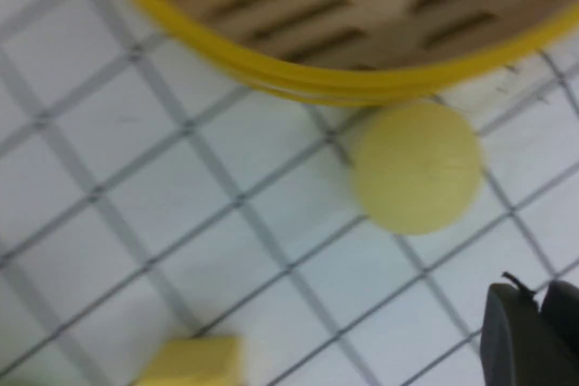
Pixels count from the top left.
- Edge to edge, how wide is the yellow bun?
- roughly 2.1in
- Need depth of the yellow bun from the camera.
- roughly 8.0in
